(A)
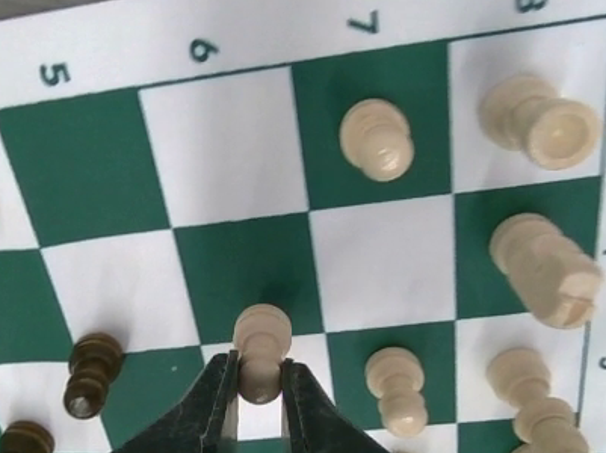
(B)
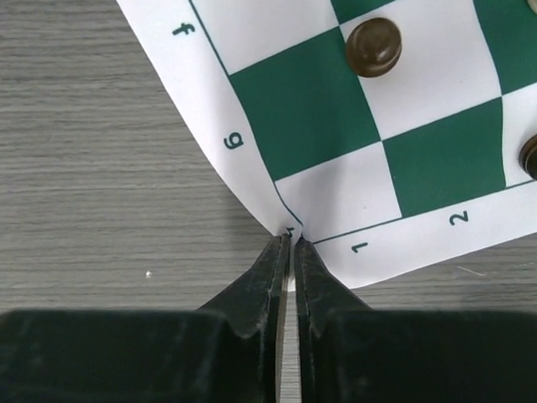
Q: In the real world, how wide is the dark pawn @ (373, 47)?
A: 1.6 cm
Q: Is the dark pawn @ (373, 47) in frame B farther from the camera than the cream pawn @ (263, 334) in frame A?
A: no
